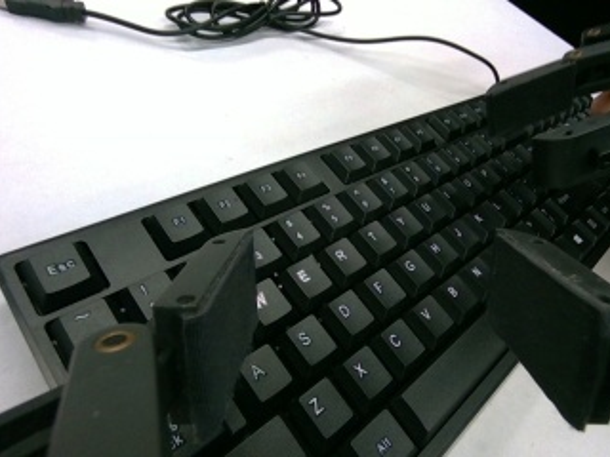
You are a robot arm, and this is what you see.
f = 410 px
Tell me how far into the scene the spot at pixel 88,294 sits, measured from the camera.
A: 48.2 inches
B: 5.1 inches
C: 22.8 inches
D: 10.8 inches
B
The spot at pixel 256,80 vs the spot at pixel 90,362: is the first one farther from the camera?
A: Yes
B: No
A
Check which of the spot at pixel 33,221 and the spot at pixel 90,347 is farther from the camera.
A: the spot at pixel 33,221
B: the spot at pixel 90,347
A
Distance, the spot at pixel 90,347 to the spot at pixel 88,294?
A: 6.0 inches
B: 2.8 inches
B
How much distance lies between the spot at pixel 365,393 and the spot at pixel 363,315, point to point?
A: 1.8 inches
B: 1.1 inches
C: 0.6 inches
B
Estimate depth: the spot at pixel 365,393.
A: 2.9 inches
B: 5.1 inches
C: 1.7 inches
B
